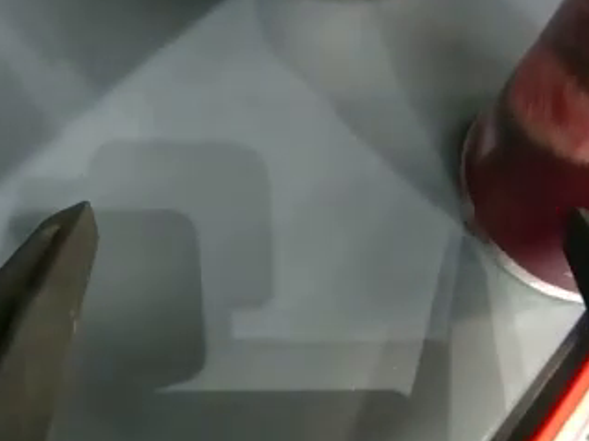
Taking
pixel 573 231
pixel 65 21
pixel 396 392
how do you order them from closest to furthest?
pixel 573 231
pixel 396 392
pixel 65 21

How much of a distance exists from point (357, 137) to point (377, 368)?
0.218ft

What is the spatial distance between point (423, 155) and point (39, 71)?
0.376 feet

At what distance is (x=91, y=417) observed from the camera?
0.468 ft

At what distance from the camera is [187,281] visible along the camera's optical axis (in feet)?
0.517

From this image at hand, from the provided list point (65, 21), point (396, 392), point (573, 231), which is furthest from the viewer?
point (65, 21)

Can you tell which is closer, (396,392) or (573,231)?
(573,231)

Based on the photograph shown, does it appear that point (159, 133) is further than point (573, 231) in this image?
Yes

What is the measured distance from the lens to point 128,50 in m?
0.185

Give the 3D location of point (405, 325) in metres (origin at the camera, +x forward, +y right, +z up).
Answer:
(0.157, 0.029, -0.027)

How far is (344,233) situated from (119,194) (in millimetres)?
62

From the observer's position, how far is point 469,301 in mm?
161

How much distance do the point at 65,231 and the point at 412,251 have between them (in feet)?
0.298

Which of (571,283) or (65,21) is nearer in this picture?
(571,283)

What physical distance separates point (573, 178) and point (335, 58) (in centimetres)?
8.6

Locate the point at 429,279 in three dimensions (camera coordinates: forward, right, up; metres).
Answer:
(0.163, 0.036, -0.016)

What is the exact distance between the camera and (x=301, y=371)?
0.493 ft

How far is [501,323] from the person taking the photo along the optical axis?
0.159 metres

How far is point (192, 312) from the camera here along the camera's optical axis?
0.507 ft

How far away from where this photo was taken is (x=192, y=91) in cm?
18.1

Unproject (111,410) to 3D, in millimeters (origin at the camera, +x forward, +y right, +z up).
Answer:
(144, -44, -46)

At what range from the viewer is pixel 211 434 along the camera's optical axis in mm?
143

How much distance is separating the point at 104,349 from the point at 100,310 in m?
0.010
